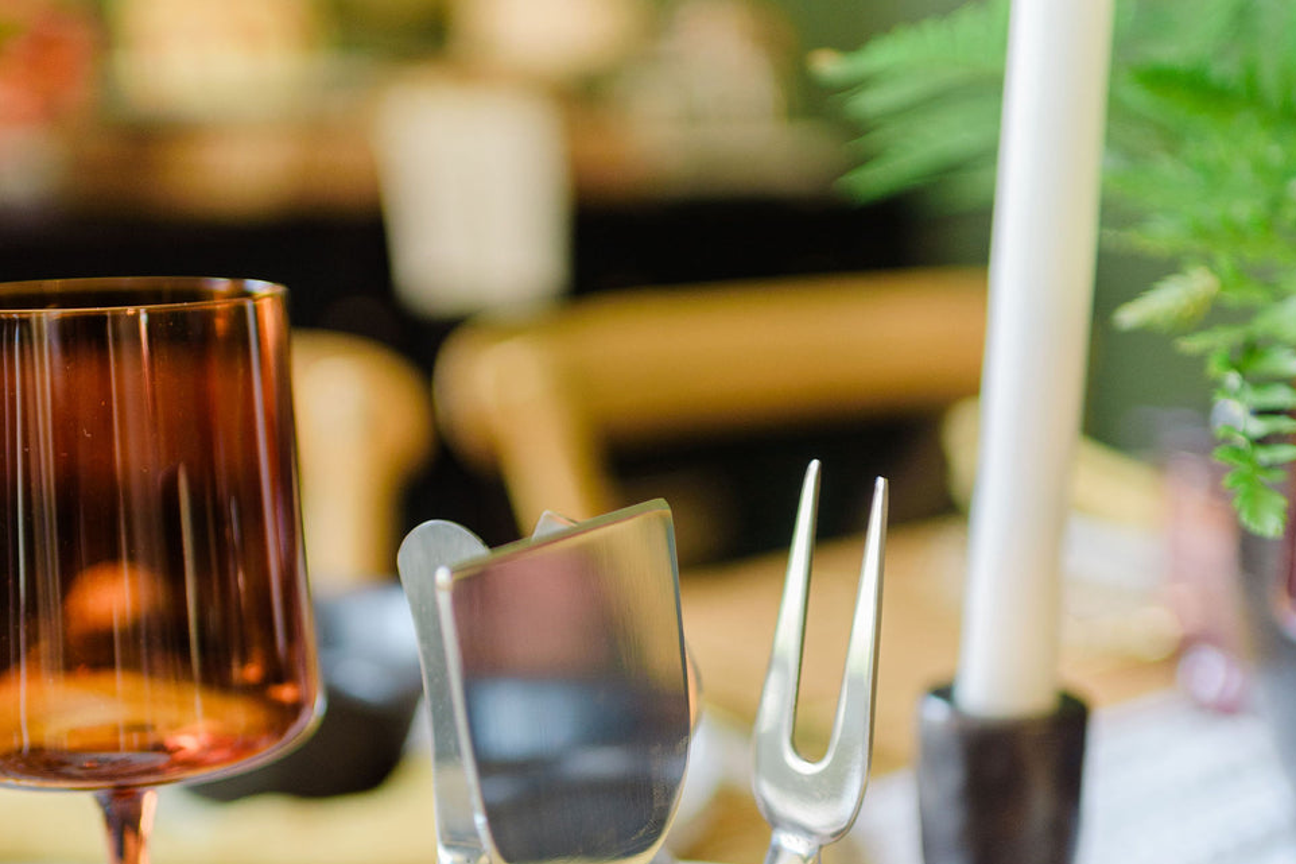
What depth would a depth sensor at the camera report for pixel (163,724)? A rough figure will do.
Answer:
47cm
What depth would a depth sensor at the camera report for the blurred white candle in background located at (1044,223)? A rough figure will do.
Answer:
51cm
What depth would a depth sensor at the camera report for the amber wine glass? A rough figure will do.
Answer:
46cm
